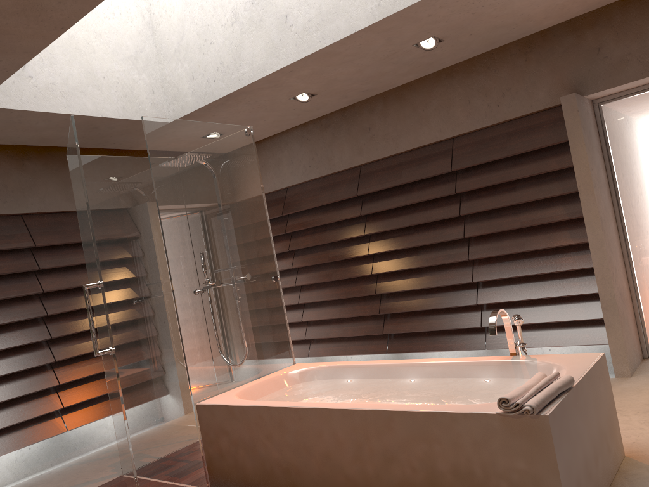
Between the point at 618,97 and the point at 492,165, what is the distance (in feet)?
3.36

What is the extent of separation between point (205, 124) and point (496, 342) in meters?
2.88

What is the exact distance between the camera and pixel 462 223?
4.75 meters

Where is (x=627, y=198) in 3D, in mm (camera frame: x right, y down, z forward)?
(2285, -337, 4244)

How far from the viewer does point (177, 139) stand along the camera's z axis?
3454 mm

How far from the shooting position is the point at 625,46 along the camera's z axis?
3907 millimetres

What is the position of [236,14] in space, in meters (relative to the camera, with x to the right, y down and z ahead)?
(-0.63, -1.63, 4.00)

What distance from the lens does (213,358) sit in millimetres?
3406

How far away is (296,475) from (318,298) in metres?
3.01

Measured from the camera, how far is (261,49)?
12.7 ft

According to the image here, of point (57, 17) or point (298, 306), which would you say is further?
point (298, 306)

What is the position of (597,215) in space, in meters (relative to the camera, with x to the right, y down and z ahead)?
(1.89, -0.19, 3.89)

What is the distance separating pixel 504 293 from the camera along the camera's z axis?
180 inches

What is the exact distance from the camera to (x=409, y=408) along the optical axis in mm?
2370

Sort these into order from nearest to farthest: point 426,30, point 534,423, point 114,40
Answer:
point 534,423, point 426,30, point 114,40

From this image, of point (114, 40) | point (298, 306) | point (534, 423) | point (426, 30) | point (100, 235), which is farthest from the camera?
point (298, 306)

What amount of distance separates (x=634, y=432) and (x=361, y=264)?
291cm

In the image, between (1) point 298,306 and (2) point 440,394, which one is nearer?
(2) point 440,394

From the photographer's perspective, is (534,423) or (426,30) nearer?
(534,423)

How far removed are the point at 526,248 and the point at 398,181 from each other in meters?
1.27

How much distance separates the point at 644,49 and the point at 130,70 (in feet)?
12.2

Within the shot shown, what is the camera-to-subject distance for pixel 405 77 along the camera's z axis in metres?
4.52

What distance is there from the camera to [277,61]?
3.80 m
